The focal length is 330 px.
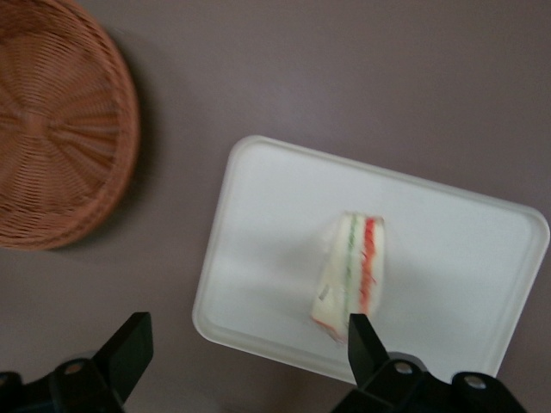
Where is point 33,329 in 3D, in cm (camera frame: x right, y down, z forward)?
(-33.8, 16.4, 45.9)

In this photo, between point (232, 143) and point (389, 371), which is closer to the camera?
point (389, 371)

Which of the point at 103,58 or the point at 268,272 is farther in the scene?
the point at 268,272

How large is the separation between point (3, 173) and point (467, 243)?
57.7 centimetres

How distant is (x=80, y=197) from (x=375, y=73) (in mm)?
386

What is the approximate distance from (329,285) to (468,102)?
26.5cm

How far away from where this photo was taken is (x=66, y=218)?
1.331ft

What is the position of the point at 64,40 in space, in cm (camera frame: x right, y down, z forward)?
(-25.3, -20.2, 39.4)

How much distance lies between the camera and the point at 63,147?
411mm

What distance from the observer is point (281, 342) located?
1.402 ft

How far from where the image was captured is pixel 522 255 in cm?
38.7

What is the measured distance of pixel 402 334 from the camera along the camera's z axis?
0.411m

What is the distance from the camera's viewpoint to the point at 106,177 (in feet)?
1.324

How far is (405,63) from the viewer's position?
0.375 m

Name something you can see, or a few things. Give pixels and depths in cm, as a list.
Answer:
- tray [275,216]: 40.8 cm
- sandwich [354,268]: 40.6 cm

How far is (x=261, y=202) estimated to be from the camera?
1.337 ft

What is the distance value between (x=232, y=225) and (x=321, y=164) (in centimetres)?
13.1

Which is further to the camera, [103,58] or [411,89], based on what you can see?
[411,89]
